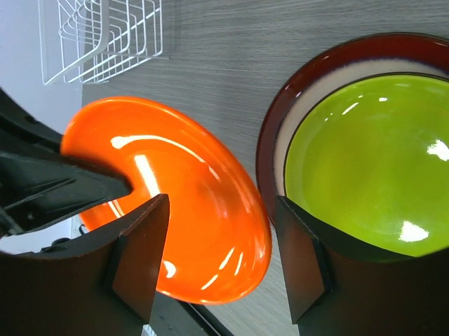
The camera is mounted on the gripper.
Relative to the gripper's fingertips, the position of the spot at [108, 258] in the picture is lower.
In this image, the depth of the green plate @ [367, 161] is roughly 208 millimetres.
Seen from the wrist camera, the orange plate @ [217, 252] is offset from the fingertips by 2 millimetres to the left.
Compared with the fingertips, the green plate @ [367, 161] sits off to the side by 110 millimetres to the right.
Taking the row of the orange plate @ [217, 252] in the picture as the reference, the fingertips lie above it.
